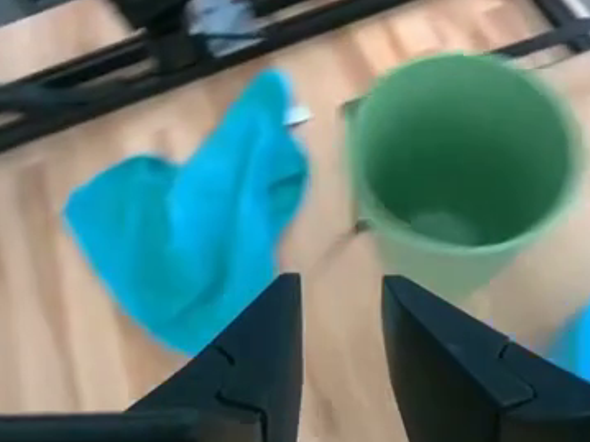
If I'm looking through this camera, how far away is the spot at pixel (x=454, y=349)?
0.075 m.
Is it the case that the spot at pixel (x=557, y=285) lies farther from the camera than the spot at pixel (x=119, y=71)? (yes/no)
No.
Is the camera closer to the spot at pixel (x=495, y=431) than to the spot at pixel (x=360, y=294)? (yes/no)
Yes.
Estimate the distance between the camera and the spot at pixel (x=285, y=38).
0.559 m.
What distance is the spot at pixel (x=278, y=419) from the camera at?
0.065 m.
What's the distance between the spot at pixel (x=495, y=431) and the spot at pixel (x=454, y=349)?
0.014 m.
